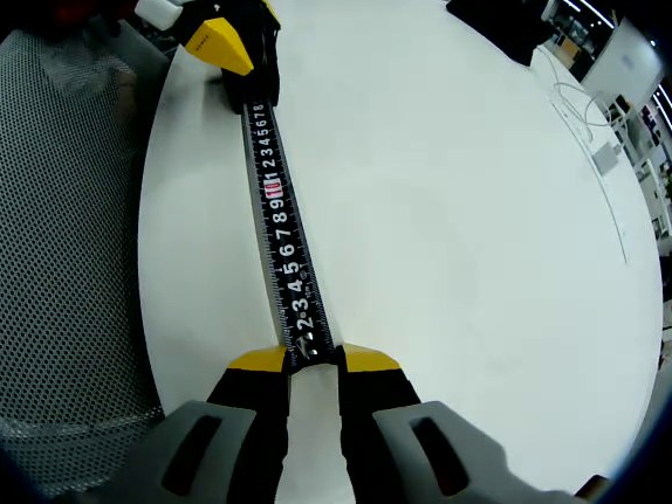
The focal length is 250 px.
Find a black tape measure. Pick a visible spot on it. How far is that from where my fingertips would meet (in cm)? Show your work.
Where the fingertips would meet: pixel (313, 344), depth ≈ 12.5 cm
Black tape measure: pixel (295, 302), depth ≈ 12.6 cm
Forward = object depth − fingertip depth = 12.6 − 12.5 = 0.1 cm
Right of the fingertips ≈ -0.9 cm
Down from the fingertips ≈ -2.5 cm
Distance = √(forward² + right² + down²) = √(0.1² + (-0.9)² + (-2.5)²) = 2.7 cm
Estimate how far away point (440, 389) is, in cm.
11.3
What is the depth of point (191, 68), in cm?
22.3
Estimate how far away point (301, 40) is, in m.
0.233
